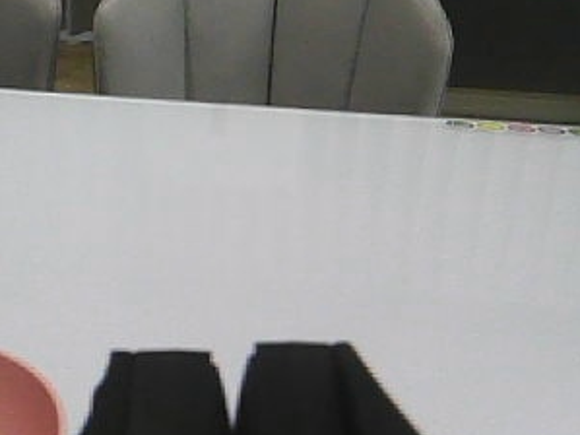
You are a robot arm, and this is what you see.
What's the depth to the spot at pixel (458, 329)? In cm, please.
I'd estimate 56.1cm.
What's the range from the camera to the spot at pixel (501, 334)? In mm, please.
About 559mm from the camera.
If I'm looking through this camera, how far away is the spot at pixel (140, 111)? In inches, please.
That's 34.5in.
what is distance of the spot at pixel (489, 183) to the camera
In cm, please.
Maybe 77.7cm.
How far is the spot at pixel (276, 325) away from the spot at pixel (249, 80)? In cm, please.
approx 84.0cm
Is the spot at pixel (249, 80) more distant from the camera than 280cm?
no
